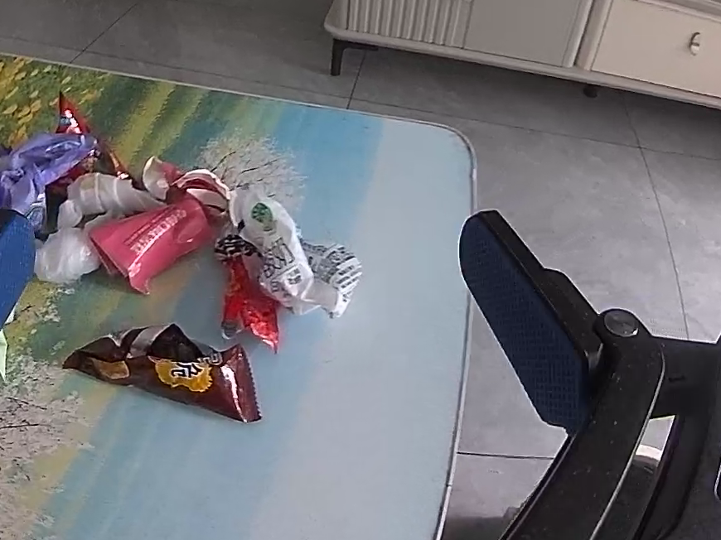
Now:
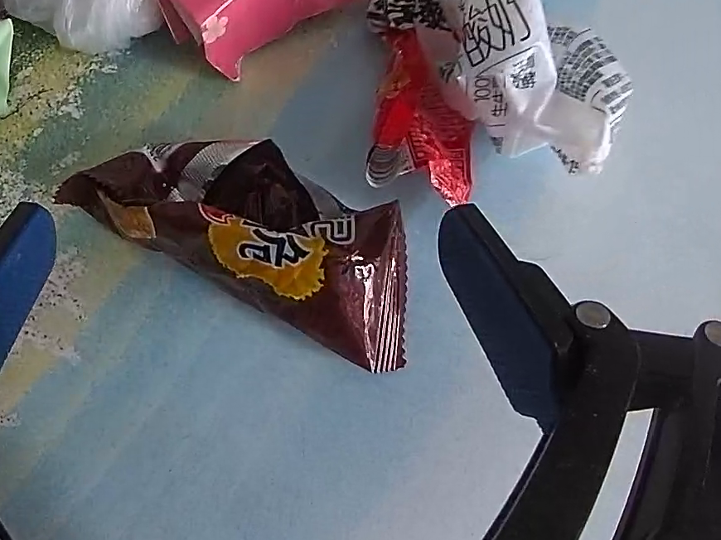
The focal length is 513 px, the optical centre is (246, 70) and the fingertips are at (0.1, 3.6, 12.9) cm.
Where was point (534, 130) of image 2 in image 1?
[305, 302]
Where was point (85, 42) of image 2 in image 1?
[56, 278]
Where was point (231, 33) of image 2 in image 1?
[143, 270]
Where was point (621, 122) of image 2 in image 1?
[352, 290]
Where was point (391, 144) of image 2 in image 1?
[233, 318]
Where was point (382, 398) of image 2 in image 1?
[255, 436]
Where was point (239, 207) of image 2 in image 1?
[165, 355]
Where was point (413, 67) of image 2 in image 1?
[241, 277]
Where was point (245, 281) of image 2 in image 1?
[175, 388]
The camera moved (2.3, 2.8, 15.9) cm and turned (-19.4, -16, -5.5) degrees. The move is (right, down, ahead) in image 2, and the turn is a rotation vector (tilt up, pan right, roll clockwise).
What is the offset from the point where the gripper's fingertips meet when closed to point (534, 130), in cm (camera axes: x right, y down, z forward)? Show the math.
Same point in image 1: (305, 302)
Lens distortion: too large to triangulate
Depth by eye ≈ 13.1 cm
Right of the camera ≈ 8.4 cm
Down from the camera ≈ 1.7 cm
From the fingertips = (right, down, depth) - fingertips = (8.4, 1.7, 13.1) - (0.1, 3.6, 12.9) = (8.3, -1.9, 0.2) cm
Between the fingers? no
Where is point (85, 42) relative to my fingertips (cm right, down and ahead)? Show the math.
Same point in image 1: (56, 278)
Lens distortion: too large to triangulate
Depth by eye ≈ 19.6 cm
Right of the camera ≈ -6.4 cm
Down from the camera ≈ -1.1 cm
From the fingertips = (right, down, depth) - fingertips = (-6.4, -1.1, 19.6) - (0.1, 3.6, 12.9) = (-6.5, -4.7, 6.7) cm
Between the fingers? no
